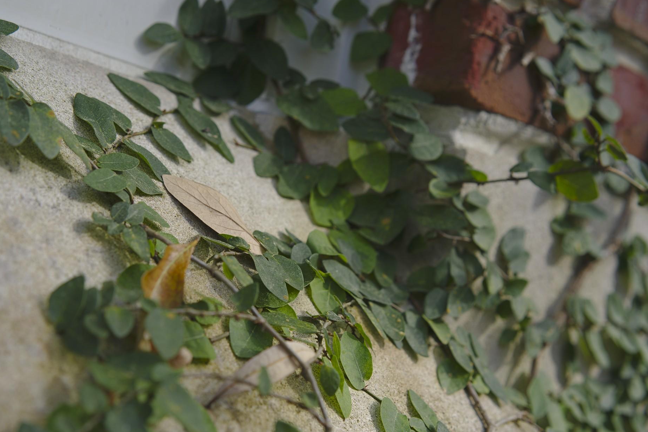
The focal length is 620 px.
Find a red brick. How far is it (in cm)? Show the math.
Pixel: (636, 109)
Edge pixels: (631, 70), (641, 157)
Apparent span = √((641 - 631)² + (157 - 70)²) = 88 px
Actual span ≈ 7.4 cm
Distance from the camera = focal length · actual span / apparent span = 620 · 7.4 / 88 = 52.1 cm
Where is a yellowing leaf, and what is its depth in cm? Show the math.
Pixel: (270, 364)
Edge pixels: (209, 400), (311, 347)
Apparent span = √((311 - 209)² + (400 - 347)²) = 115 px
Actual span ≈ 4.9 cm
Distance from the camera = focal length · actual span / apparent span = 620 · 4.9 / 115 = 26.4 cm
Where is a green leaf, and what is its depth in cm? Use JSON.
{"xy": [187, 413], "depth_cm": 22.3}
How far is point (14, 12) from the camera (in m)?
0.355
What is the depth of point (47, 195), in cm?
27.7
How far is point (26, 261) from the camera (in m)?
0.249
